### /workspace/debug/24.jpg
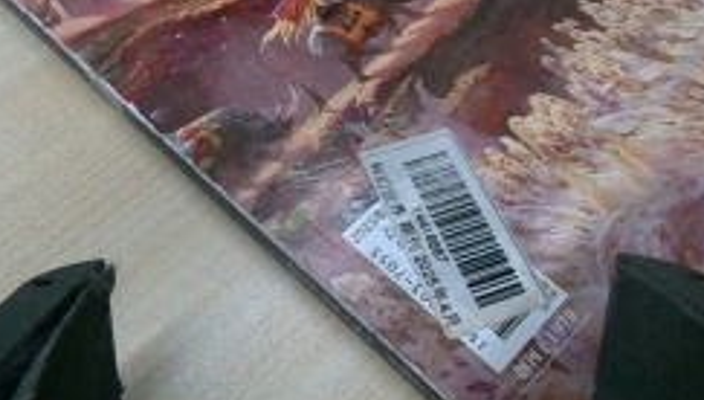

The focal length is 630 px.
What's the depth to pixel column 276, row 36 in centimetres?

~13.8 cm

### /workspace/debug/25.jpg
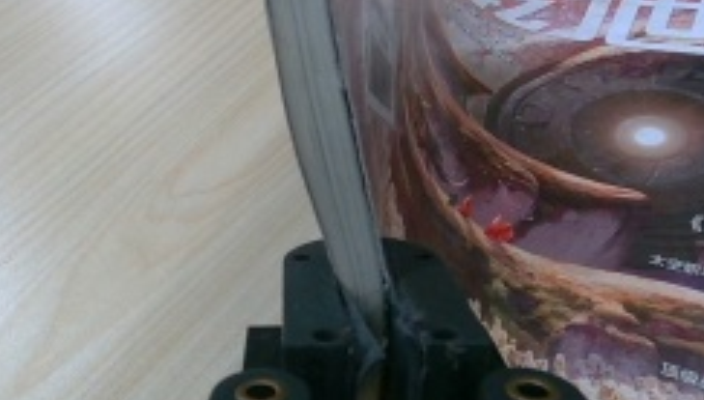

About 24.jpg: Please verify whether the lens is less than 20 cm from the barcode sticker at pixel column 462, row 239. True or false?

true

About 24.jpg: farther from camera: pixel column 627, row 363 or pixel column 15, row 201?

pixel column 15, row 201

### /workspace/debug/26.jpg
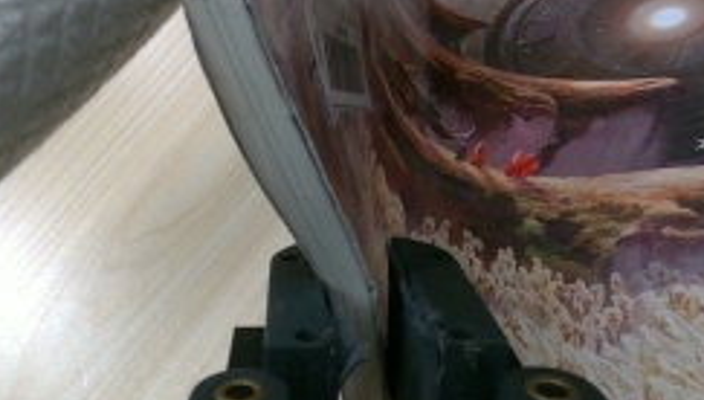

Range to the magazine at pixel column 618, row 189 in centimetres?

~15.6 cm

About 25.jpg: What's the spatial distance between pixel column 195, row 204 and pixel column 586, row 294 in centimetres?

~13.5 cm

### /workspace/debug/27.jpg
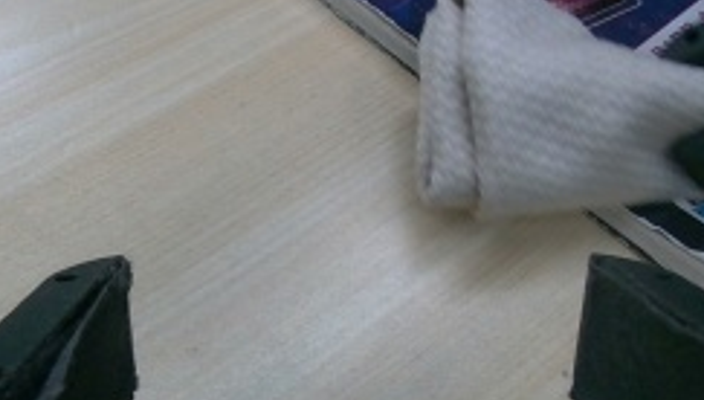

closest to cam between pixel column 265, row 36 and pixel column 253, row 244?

pixel column 253, row 244

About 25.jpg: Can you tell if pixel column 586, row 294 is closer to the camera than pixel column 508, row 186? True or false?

true

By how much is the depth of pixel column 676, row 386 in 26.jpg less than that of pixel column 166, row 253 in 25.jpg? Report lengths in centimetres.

10.1 cm

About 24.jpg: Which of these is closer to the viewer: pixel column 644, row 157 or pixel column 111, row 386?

pixel column 111, row 386

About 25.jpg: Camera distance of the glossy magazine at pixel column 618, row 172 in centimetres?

~19.9 cm

